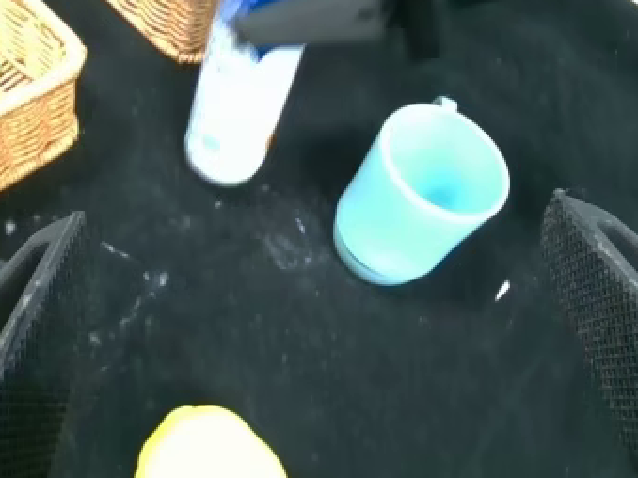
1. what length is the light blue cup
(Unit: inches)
~4.5 inches.
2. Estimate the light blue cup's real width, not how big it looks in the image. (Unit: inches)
~2.9 inches.
